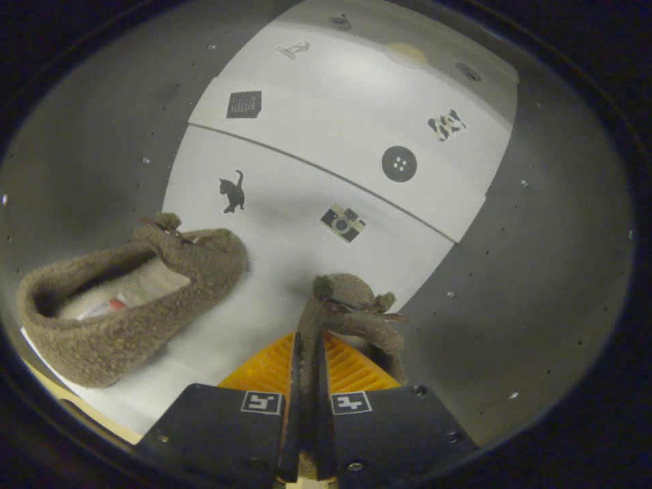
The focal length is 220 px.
Q1. Between the button at pixel column 399, row 164 and point column 440, row 239, what's closest to the camera?
A1. button at pixel column 399, row 164

Q2. Guess how far point column 385, row 206 is from the lens. (in cm)
A2. 18.9

Q3. Work out how far point column 481, row 255 is from the camera's viewpoint. (in cm)
A3. 16.6

